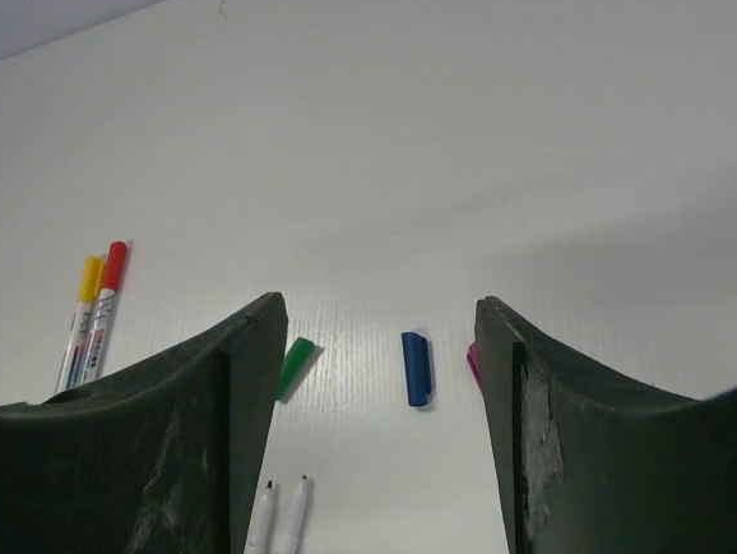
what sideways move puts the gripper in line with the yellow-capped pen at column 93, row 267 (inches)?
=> 9.9 in left.
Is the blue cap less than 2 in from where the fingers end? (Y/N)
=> N.
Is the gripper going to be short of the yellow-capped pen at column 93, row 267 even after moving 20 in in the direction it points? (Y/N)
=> N.
